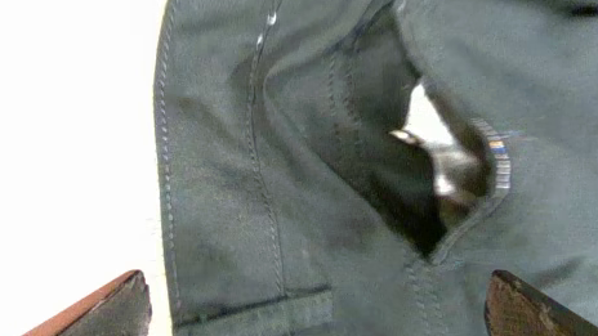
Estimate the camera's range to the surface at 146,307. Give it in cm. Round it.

10 cm

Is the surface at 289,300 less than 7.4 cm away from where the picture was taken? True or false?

false

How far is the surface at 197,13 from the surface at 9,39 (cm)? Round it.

6 cm

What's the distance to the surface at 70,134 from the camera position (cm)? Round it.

14 cm

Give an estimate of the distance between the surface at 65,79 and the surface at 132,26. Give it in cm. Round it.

3 cm

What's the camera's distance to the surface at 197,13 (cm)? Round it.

13 cm

